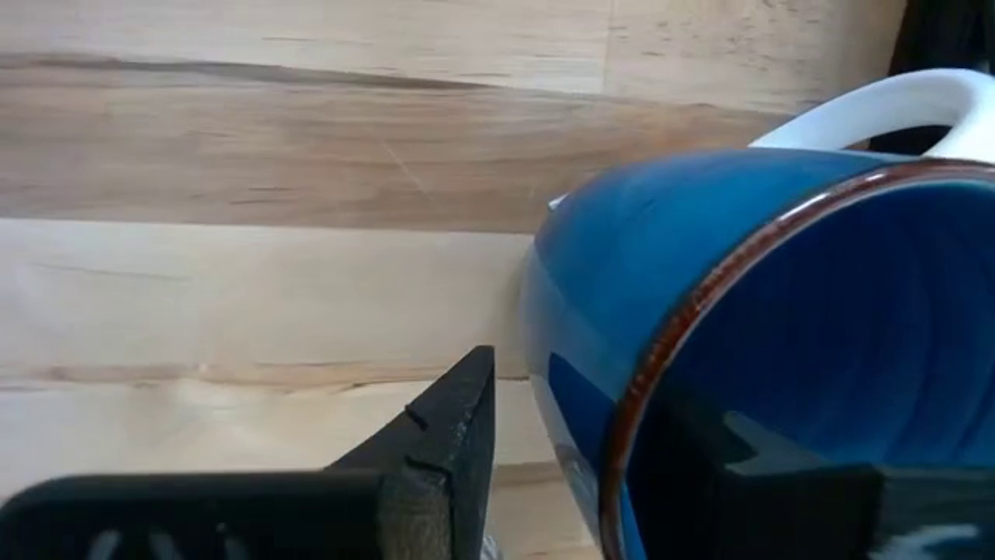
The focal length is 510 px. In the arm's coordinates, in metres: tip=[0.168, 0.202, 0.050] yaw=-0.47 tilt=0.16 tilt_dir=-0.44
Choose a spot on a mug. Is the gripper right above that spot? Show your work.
Mug: pixel (848, 296)
Going straight down, the gripper lands at: (555, 367)
Offset right in the image ≈ 0.076 m
Offset up in the image ≈ 0.009 m
Image right, in the arm's axes = (cos(yaw), sin(yaw)) = (cos(-0.47), sin(-0.47)) = (0.892, -0.453)
Image up, in the arm's axes = (-sin(yaw), cos(yaw)) = (0.453, 0.892)
Move = offset right × image right + offset up × image up = 0.076 × (0.892, -0.453) + 0.009 × (0.453, 0.892) = (0.072, -0.026) m
New position = tip + move = (0.168, 0.202) + (0.072, -0.026) = (0.240, 0.176) m
Distance to move = √(0.072² + (-0.026)²) = 0.077 m
Lined up (within 0.02 m)? 0.077 ≥ 0.02, so no
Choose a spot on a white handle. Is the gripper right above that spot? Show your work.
White handle: pixel (924, 98)
Going straight down, the gripper lands at: (555, 367)
Offset right in the image ≈ 0.080 m
Offset up in the image ≈ 0.055 m
Image right, in the arm's axes = (cos(yaw), sin(yaw)) = (cos(-0.47), sin(-0.47)) = (0.892, -0.453)
Image up, in the arm's axes = (-sin(yaw), cos(yaw)) = (0.453, 0.892)
Move = offset right × image right + offset up × image up = 0.080 × (0.892, -0.453) + 0.055 × (0.453, 0.892) = (0.096, 0.013) m
New position = tip + move = (0.168, 0.202) + (0.096, 0.013) = (0.264, 0.215) m
Distance to move = √(0.096² + 0.013²) = 0.097 m
Lined up (within 0.02 m)? 0.097 ≥ 0.02, so no
